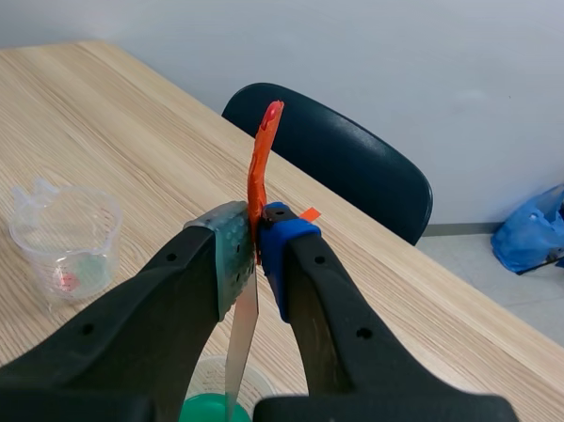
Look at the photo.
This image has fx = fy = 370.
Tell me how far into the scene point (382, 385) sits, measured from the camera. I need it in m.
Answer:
0.05 metres
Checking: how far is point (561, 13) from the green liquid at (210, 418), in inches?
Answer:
53 inches
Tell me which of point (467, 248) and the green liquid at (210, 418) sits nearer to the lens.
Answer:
The green liquid at (210, 418)
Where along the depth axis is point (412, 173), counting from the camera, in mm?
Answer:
587 millimetres
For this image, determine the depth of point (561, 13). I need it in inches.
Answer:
41 inches
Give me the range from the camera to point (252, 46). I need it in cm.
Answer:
91 centimetres
